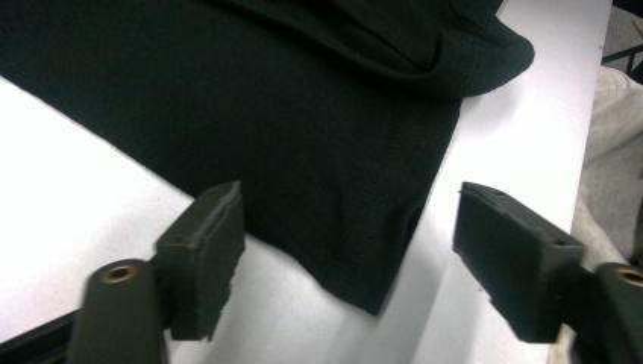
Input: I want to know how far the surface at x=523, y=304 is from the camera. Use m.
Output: 0.07 meters
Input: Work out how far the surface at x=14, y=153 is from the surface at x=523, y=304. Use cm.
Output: 15 centimeters
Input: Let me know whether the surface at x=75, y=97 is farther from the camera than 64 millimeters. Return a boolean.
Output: true
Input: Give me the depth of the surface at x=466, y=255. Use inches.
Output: 4 inches
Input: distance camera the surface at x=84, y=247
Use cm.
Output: 10 centimeters
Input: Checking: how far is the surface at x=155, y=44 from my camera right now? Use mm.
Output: 135 millimeters
